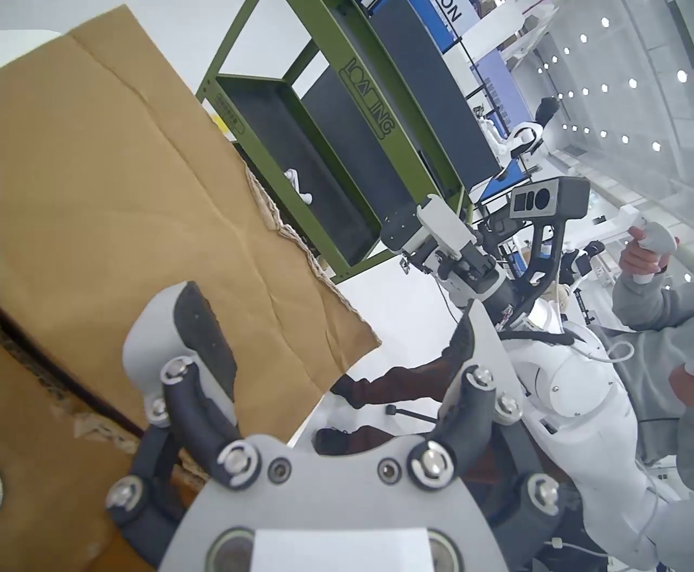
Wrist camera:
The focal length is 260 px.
Prompt: Does the gap between the lens and the surface at column 267, row 154 exceed 0.5 metres? Write 1 for yes and 0 for no.
Response: 1

Prompt: camera to the surface at column 344, row 424 distance pls
Roughly is fine.
Response: 1.15 metres.

Prompt: please estimate depth for the surface at column 384, row 471
Roughly is fine.
Response: 0.06 metres.

